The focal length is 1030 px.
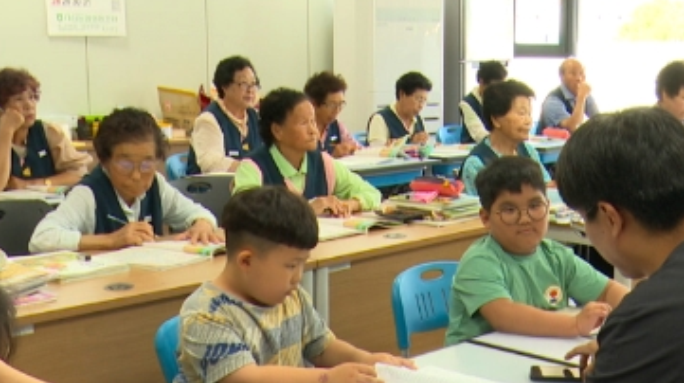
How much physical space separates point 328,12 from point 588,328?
6.34 metres

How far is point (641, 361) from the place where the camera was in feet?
4.80

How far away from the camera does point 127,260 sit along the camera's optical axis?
3.25m

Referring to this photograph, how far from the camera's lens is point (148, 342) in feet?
9.60

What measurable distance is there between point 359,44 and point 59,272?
542 cm

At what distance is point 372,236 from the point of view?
12.2ft

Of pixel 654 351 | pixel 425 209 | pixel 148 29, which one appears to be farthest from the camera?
pixel 148 29

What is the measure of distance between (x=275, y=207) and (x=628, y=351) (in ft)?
3.10

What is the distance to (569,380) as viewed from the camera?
2.14 m

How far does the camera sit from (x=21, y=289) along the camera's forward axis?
287 centimetres

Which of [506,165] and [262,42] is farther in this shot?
[262,42]

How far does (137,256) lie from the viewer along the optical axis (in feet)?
10.8

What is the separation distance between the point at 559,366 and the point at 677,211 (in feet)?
2.43

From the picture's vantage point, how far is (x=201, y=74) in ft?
25.4

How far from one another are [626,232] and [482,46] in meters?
7.59

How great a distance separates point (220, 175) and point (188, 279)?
65.6 inches

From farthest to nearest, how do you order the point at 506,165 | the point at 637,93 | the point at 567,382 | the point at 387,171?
1. the point at 637,93
2. the point at 387,171
3. the point at 506,165
4. the point at 567,382

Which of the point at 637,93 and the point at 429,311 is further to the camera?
the point at 637,93

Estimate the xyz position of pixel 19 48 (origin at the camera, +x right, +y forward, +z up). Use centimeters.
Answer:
(-203, 683, 90)

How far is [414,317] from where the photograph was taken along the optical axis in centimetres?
280

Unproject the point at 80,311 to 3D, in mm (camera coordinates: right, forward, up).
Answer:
(-678, 2752, -316)

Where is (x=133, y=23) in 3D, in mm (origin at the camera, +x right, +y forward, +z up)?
(-1424, 7341, 1150)

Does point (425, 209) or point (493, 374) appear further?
point (425, 209)
